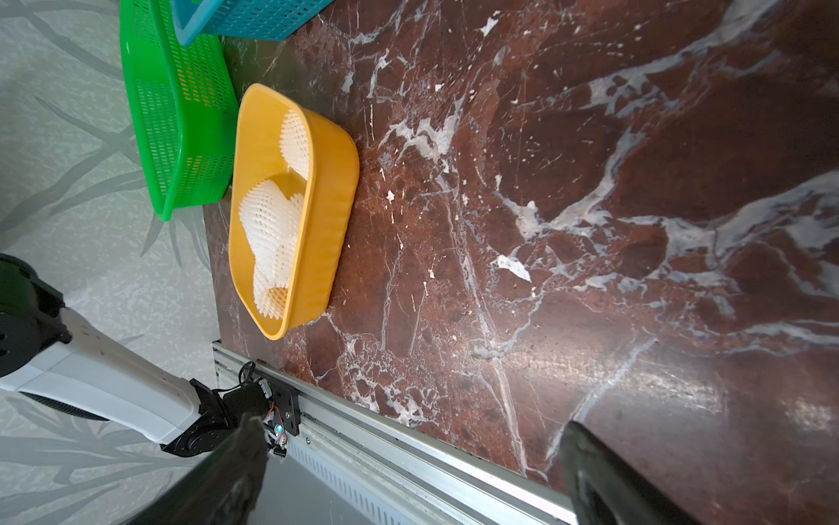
The sideways direction that takes the gripper toward the yellow tray at (333, 154) is left.
In image terms, the vertical direction the blue perforated plastic basket at (249, 19) must move to reach the yellow tray at (333, 154) is down.
Direction to move the gripper sideways, toward the blue perforated plastic basket at (249, 19): left.
